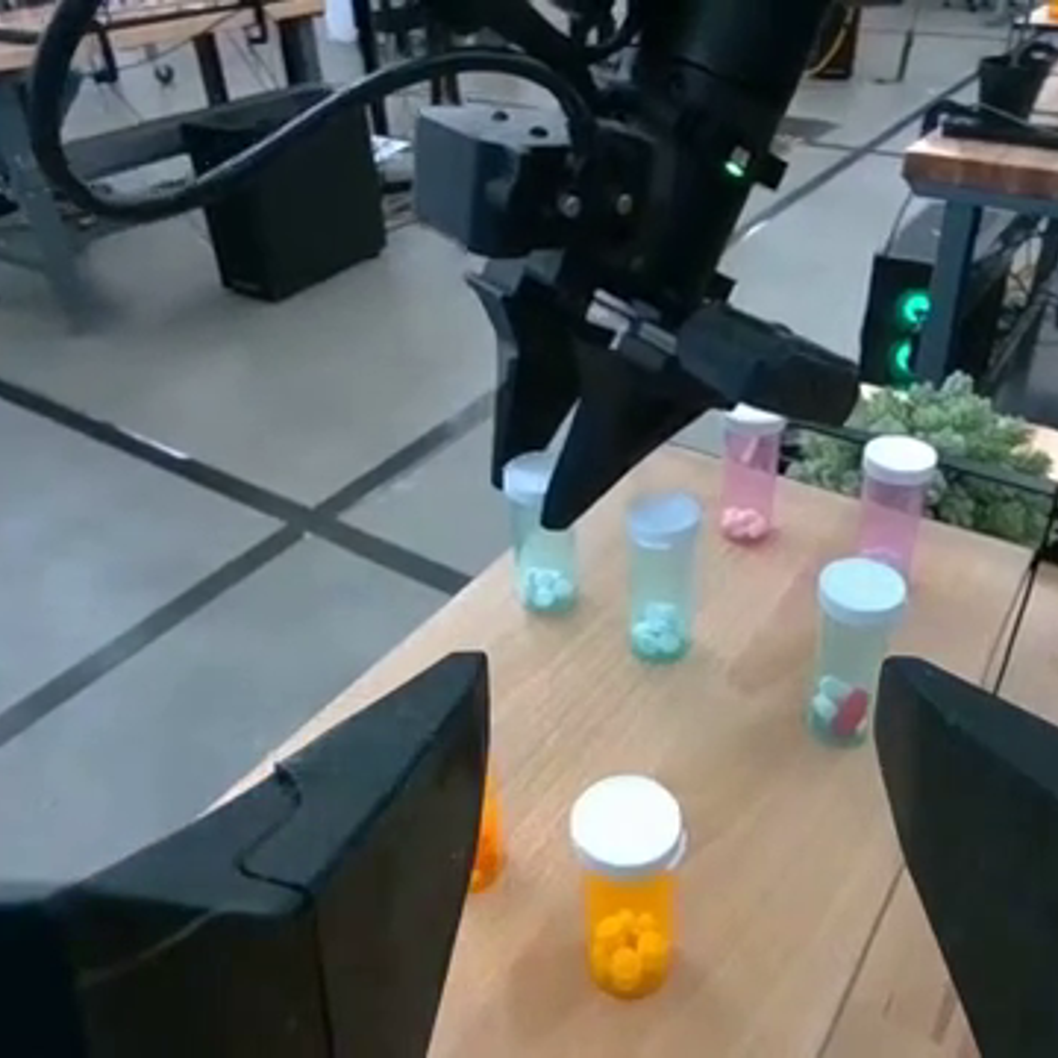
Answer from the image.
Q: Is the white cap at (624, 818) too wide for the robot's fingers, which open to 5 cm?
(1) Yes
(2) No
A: (2)
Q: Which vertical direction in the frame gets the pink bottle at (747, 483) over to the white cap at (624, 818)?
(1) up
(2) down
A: (2)
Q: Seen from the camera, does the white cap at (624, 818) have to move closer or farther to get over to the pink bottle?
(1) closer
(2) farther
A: (2)
